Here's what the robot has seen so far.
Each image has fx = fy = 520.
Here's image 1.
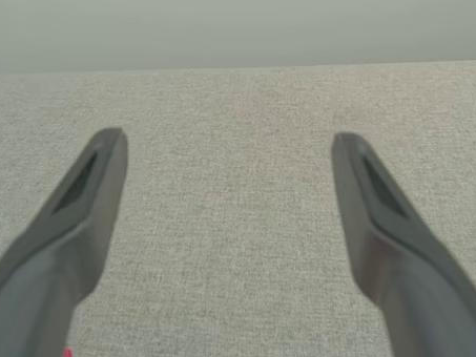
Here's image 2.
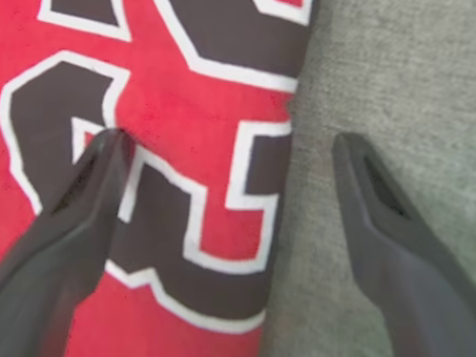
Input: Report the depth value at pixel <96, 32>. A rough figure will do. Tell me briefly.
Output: Somewhere near 10 centimetres.
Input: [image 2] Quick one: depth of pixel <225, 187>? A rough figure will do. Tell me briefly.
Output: 10 centimetres, roughly.
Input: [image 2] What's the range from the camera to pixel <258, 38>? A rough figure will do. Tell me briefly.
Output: Approximately 9 centimetres.
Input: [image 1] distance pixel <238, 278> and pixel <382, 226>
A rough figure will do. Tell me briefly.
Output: Roughly 22 centimetres.
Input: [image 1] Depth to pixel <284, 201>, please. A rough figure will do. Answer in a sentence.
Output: It's 34 centimetres away.
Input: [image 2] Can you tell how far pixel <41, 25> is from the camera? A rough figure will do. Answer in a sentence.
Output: Pixel <41, 25> sits about 11 centimetres away.
